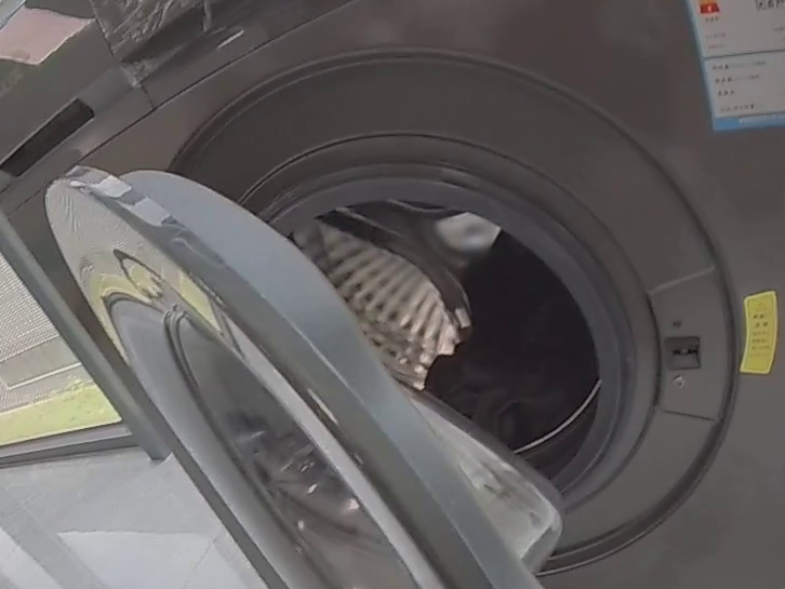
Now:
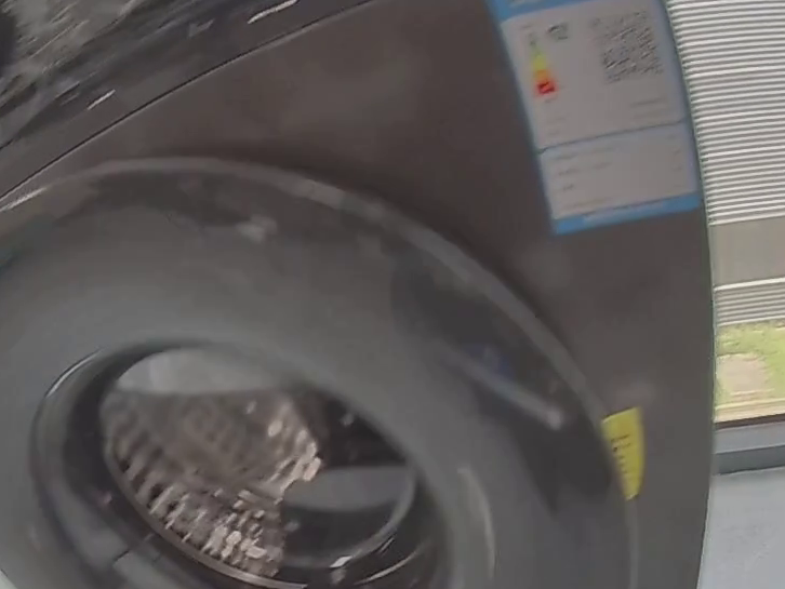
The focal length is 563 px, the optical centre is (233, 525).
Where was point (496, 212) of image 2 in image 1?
[663, 110]
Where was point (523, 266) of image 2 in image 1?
[684, 158]
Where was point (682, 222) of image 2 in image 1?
out of view
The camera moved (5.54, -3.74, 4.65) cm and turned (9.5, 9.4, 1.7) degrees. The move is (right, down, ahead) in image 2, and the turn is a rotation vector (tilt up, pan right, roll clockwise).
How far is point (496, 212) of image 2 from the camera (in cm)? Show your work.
Same point in image 1: (663, 110)
Lens distortion: too large to triangulate
Depth: about 20.8 cm
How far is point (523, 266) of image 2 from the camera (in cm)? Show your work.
Same point in image 1: (684, 158)
Lens distortion: too large to triangulate
Depth: about 21.9 cm
